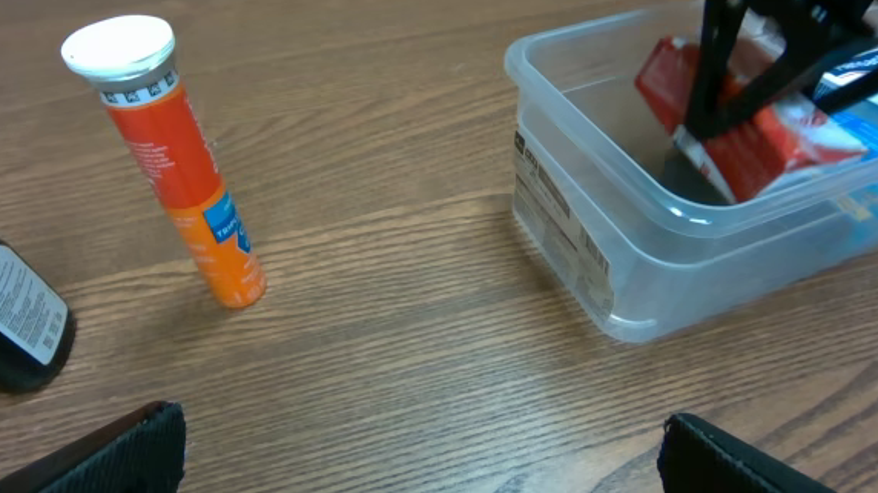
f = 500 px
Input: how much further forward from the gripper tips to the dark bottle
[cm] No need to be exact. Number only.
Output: 10
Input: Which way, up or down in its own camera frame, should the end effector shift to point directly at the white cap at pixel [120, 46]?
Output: up
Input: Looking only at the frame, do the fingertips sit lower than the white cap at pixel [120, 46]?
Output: yes
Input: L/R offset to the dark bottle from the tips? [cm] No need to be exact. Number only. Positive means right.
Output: -17
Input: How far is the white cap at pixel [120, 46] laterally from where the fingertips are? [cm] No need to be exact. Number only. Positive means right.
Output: -10
